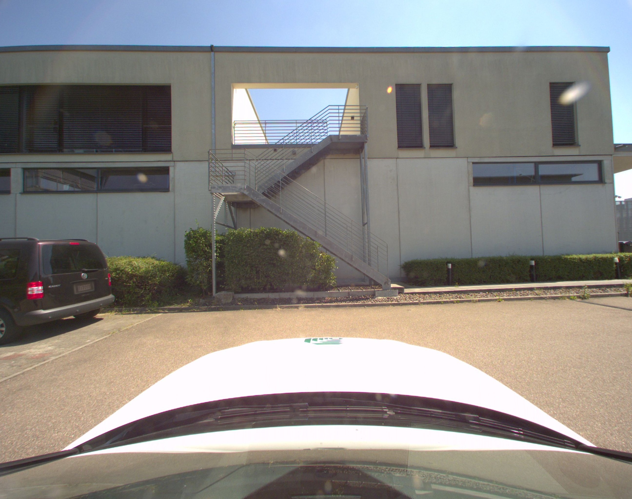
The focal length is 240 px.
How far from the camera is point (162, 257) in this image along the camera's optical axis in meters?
8.95

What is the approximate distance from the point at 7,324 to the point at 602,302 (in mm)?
12596

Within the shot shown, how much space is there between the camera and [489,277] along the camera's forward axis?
8059 mm

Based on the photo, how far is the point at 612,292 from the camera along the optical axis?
6.63m

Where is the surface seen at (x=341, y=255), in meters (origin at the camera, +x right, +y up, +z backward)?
(0.61, -0.22, -6.90)

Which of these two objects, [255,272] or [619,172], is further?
[619,172]

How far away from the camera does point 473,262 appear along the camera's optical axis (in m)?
8.05

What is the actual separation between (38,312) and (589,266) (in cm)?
1493

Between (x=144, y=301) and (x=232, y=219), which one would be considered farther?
(x=232, y=219)

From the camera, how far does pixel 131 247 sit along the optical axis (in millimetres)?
8950

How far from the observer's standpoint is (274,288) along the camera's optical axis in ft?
24.9

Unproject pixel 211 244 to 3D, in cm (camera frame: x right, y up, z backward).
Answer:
(-321, 11, -697)

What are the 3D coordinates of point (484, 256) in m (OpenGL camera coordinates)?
(6.48, -0.32, -9.32)

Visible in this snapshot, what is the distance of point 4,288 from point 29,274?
29.7 inches

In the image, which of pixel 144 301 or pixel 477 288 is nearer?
pixel 144 301

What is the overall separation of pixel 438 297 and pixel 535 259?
451 cm

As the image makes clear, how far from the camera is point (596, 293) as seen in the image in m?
6.59

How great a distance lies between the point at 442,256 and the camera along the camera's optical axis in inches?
365

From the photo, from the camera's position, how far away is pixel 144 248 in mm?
8946

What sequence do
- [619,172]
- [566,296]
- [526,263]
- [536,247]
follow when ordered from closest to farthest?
[566,296]
[526,263]
[536,247]
[619,172]

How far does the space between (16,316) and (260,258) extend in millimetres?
4548

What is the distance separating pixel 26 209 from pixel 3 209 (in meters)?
0.85

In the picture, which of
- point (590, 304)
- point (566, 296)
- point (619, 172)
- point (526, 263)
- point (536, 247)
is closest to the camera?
point (590, 304)
